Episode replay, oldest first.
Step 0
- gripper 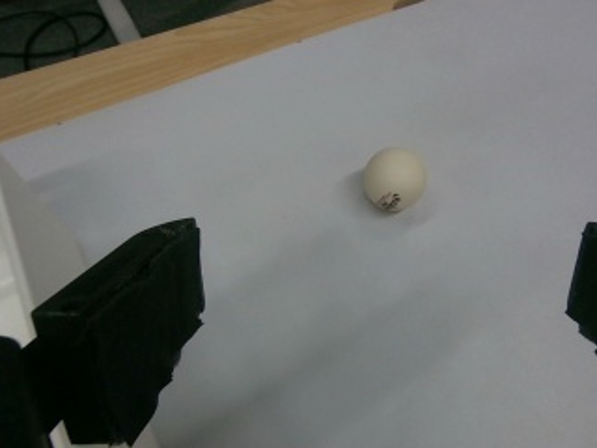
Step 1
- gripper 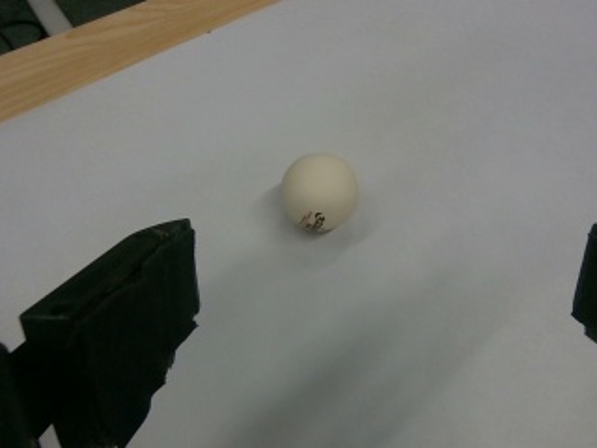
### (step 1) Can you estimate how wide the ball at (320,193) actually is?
Just about 3.8 centimeters.

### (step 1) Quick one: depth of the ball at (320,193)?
That's 19.6 centimeters.

